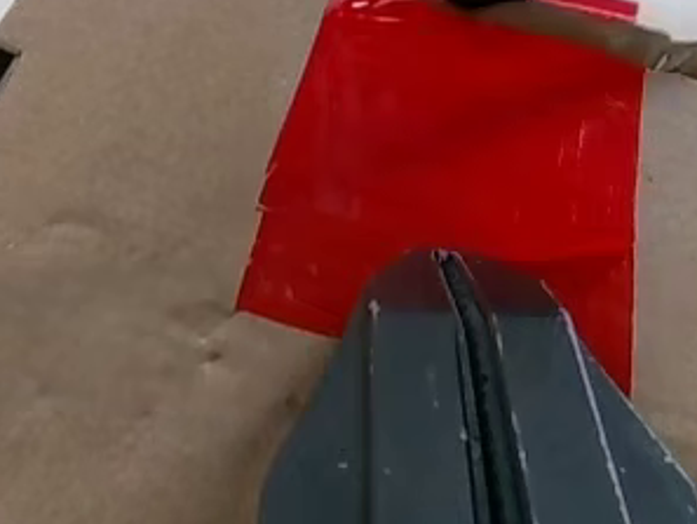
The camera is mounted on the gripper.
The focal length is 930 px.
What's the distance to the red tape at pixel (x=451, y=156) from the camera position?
0.113 m
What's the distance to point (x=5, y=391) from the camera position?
0.093 m
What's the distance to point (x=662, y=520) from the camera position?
0.060 m
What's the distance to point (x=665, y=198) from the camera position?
0.112 m
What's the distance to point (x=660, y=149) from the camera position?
0.116 m
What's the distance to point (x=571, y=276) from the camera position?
0.106 m
